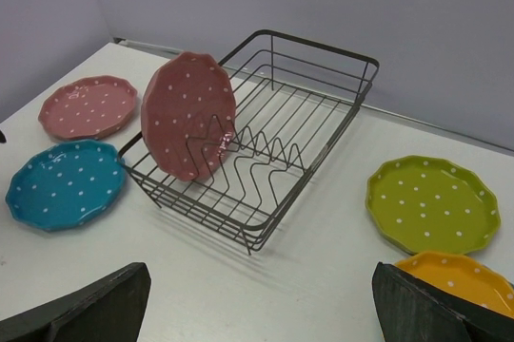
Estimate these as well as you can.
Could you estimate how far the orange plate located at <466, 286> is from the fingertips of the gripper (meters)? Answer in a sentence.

The Euclidean distance from the gripper fingertips to the orange plate located at <466, 286> is 0.419 meters.

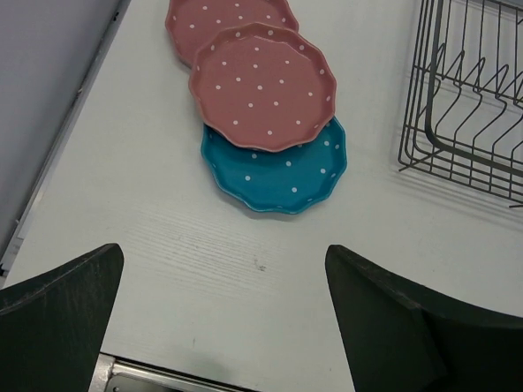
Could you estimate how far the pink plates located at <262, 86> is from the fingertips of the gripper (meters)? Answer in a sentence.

The Euclidean distance from the gripper fingertips to the pink plates located at <262, 86> is 0.361 meters.

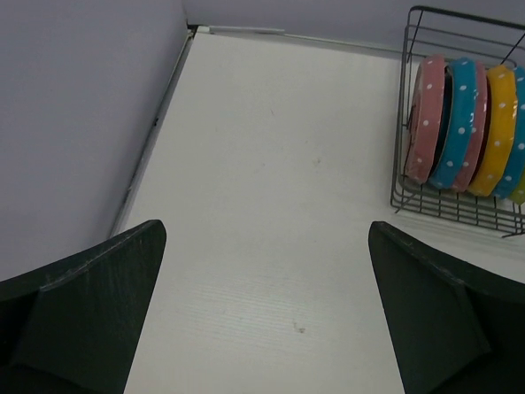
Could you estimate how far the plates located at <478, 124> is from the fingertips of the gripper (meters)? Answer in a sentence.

The Euclidean distance from the gripper fingertips to the plates located at <478, 124> is 0.393 meters.

